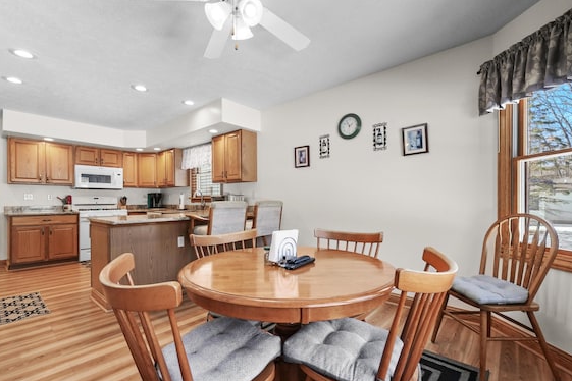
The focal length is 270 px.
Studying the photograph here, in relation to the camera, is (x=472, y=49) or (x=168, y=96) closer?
(x=472, y=49)

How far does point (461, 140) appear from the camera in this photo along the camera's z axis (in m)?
2.41

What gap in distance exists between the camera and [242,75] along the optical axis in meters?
3.02

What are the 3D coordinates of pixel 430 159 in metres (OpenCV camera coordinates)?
(1.37, -0.29, 2.57)

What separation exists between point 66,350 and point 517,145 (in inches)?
145

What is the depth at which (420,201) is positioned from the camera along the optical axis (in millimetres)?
2621

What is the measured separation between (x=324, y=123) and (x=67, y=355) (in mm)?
3246

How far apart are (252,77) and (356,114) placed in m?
1.25

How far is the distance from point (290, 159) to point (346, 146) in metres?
0.89

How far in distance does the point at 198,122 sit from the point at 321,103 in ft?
6.21

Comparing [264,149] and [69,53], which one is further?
[264,149]

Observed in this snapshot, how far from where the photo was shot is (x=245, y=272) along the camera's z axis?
1270 mm

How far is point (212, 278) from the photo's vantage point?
116 cm

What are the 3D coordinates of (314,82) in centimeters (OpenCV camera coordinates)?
(33, -127, 320)

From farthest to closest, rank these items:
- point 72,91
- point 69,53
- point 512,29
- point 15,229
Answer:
point 15,229
point 72,91
point 69,53
point 512,29

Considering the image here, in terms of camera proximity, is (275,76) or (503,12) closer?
(503,12)

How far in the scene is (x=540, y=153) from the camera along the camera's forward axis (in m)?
1.96

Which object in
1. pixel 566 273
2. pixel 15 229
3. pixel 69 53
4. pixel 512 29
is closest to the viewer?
pixel 566 273

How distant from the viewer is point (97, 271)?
279 cm

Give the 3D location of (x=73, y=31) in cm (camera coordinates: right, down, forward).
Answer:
(-169, -127, 218)

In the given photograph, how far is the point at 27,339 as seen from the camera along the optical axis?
2.02 meters

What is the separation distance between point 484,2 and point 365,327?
7.54 ft

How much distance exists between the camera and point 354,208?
310 centimetres
